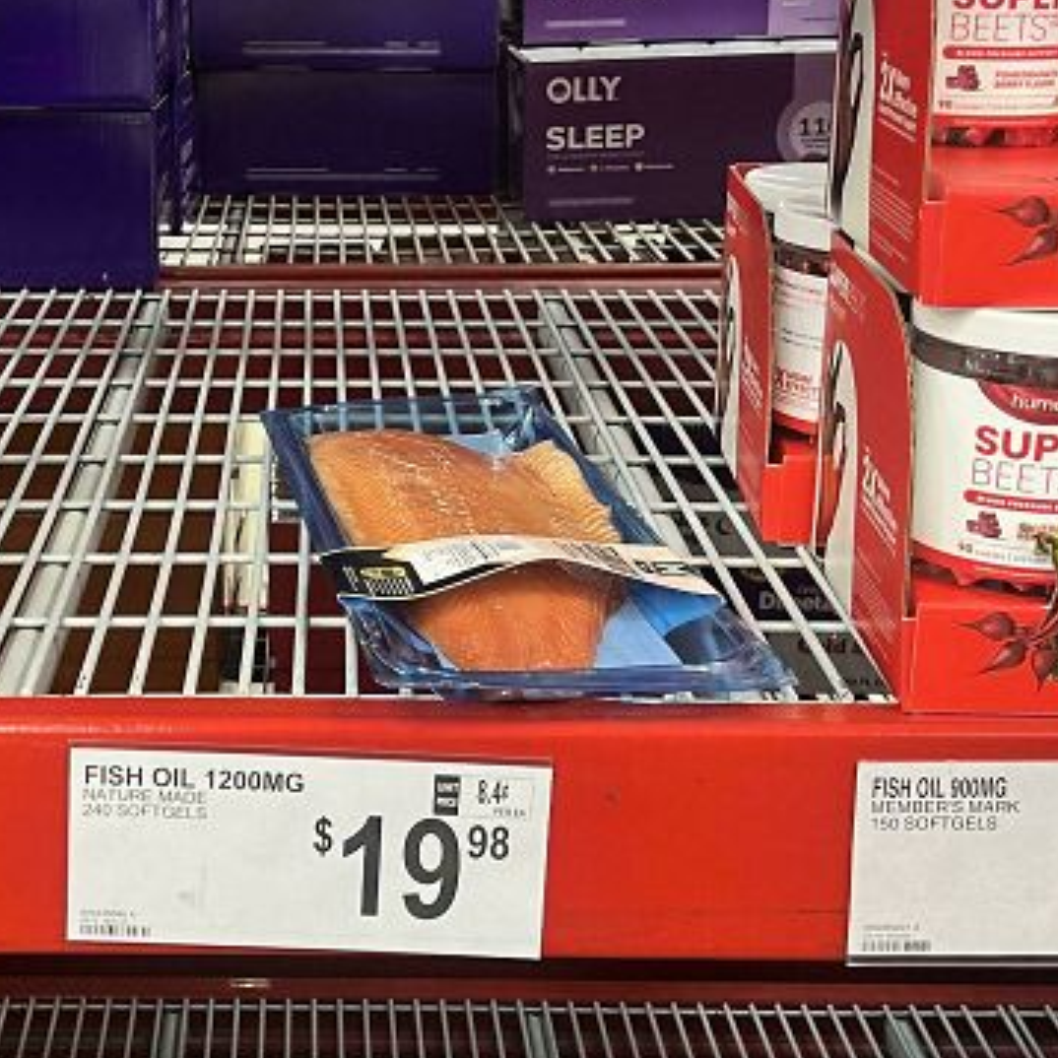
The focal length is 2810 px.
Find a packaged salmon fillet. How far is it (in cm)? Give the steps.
Position in the image: (506, 560)
Edge pixels: (264, 424), (790, 695)
Size in pixels = √((790 − 264)² + (695 − 424)²) = 592 px
Physical size ≈ 23.8 cm
Depth = focal length × physical size ÷ size in pixels = 2810 × 23.8 ÷ 592 = 113.0 cm
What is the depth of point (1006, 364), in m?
1.02
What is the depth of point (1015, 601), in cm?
104.2
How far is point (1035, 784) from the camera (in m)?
1.04
